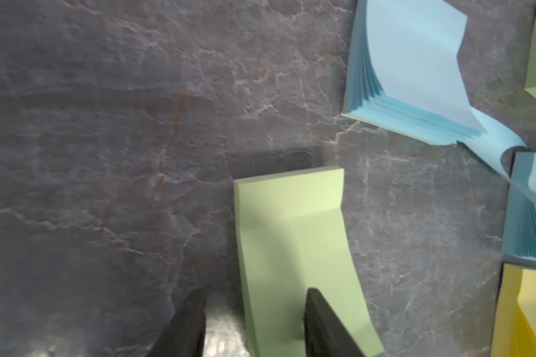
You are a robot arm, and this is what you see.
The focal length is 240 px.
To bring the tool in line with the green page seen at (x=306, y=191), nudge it right.
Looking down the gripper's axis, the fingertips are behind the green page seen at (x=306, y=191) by 2.6 centimeters.
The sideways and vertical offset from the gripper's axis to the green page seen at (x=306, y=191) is 2.5 centimeters right and 3.3 centimeters up.
